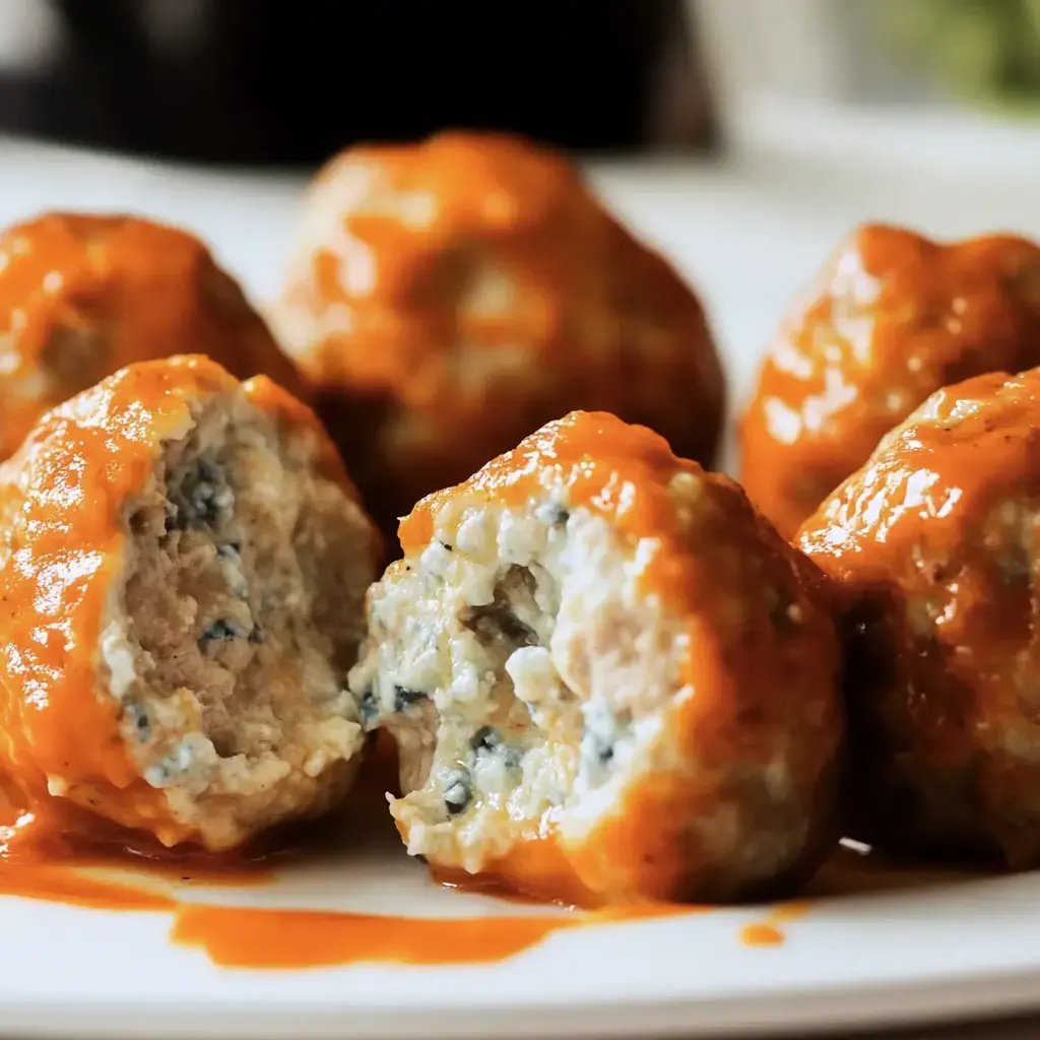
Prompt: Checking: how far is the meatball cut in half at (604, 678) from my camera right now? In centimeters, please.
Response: ~18.8cm

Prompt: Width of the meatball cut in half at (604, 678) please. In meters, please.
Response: ~0.038m

